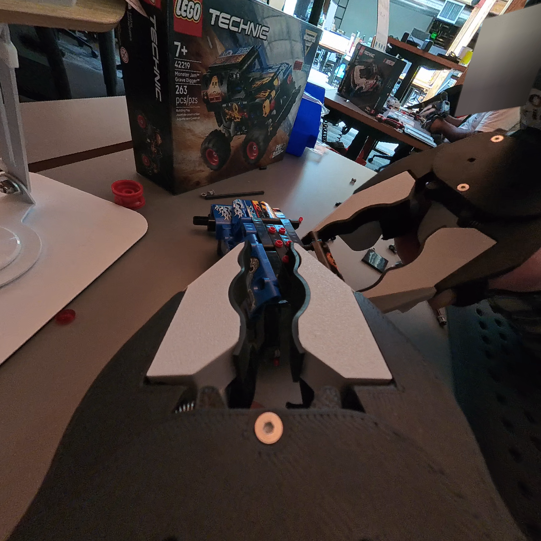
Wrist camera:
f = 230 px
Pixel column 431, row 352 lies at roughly 0.242 m from the camera.
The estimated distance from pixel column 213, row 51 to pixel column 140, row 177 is 0.170 m.
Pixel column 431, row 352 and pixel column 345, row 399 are 0.238 m apart.
